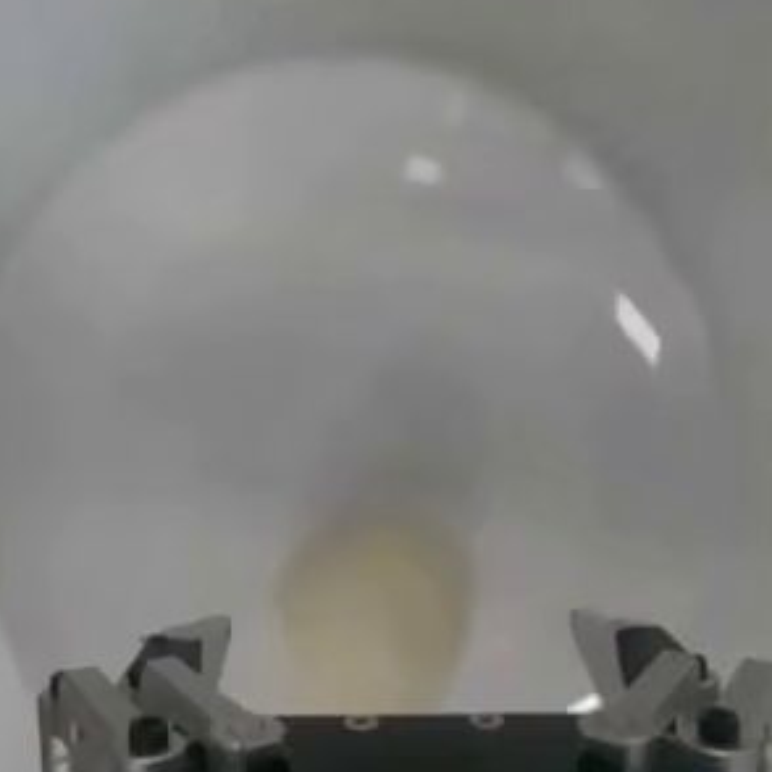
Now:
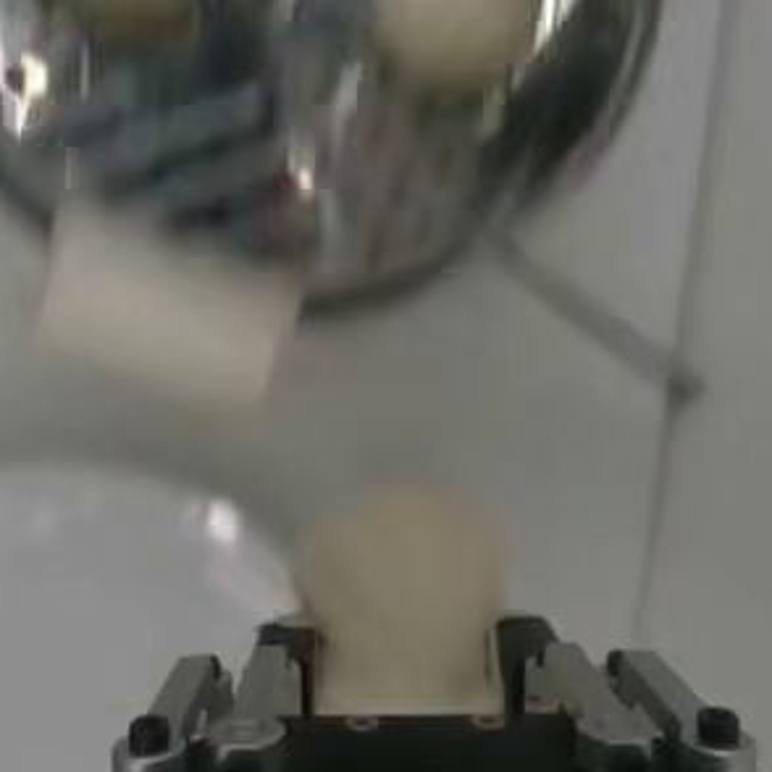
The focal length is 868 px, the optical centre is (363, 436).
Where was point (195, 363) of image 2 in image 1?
out of view
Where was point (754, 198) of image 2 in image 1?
out of view
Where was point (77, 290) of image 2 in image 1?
out of view
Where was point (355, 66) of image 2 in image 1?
out of view
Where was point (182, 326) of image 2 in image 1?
out of view
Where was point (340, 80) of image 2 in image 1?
out of view
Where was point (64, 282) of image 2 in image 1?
out of view
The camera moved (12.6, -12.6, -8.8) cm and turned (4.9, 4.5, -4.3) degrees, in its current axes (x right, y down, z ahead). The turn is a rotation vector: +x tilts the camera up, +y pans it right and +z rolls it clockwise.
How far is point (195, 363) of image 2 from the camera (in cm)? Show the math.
Same point in image 1: out of view, so can't triangulate
Estimated depth ≈ 30.0 cm
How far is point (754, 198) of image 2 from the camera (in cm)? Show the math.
Same point in image 1: out of view, so can't triangulate
Estimated depth ≈ 61.3 cm
